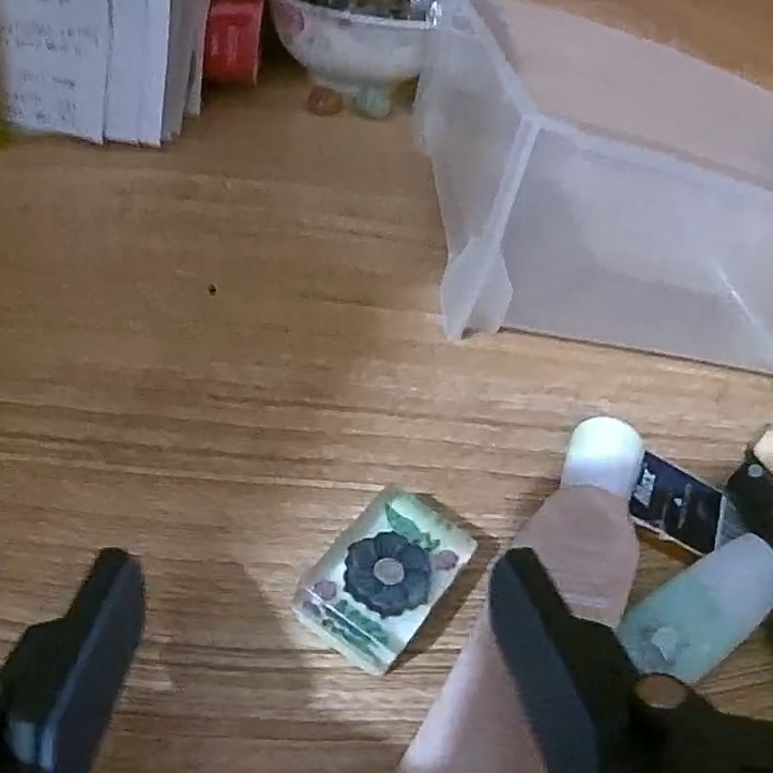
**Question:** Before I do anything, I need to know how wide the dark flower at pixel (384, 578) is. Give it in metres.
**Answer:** 0.019 meters.

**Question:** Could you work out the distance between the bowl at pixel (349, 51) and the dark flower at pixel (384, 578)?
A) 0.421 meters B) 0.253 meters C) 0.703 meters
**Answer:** B) 0.253 meters

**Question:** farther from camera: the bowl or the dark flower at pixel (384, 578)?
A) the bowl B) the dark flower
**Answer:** A) the bowl

